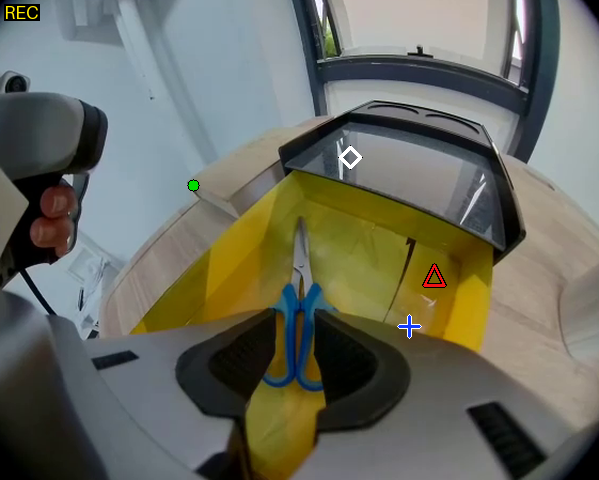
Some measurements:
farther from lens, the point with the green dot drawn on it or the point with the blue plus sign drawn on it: The point with the green dot drawn on it.
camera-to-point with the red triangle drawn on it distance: 12 centimetres.
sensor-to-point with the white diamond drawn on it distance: 15 centimetres.
